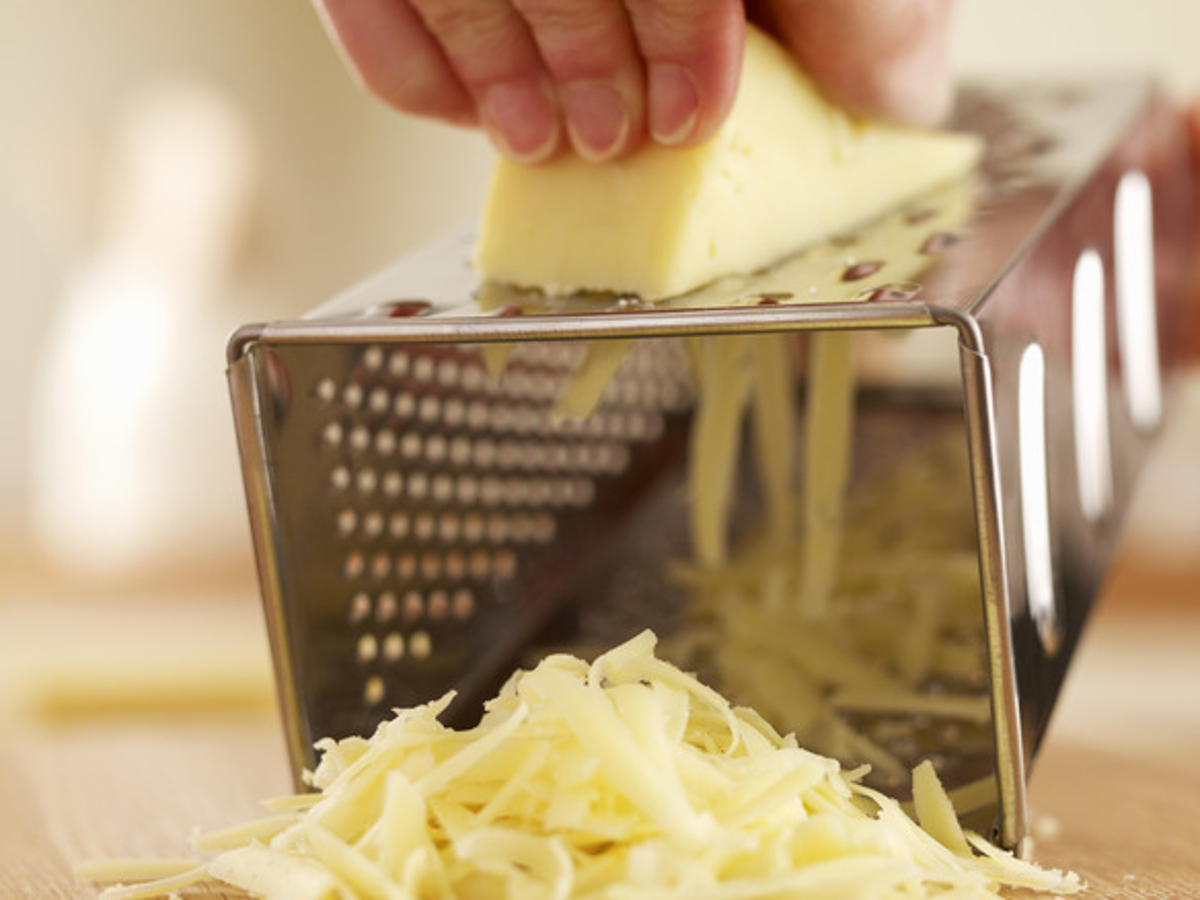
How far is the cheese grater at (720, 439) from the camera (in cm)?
55.0
